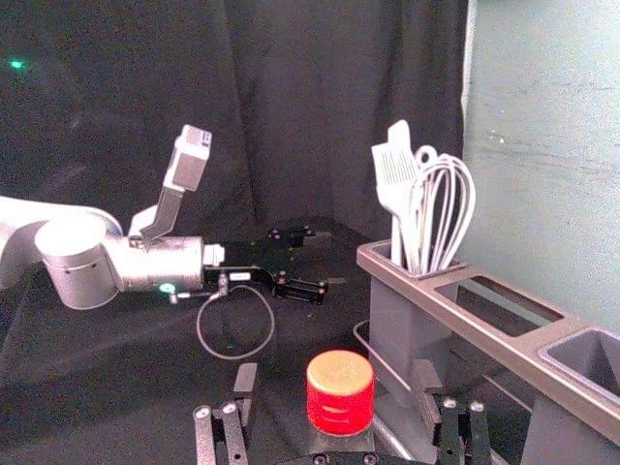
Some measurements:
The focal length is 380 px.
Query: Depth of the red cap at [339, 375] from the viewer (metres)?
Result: 0.161 m
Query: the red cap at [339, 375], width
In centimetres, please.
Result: 2.7 cm
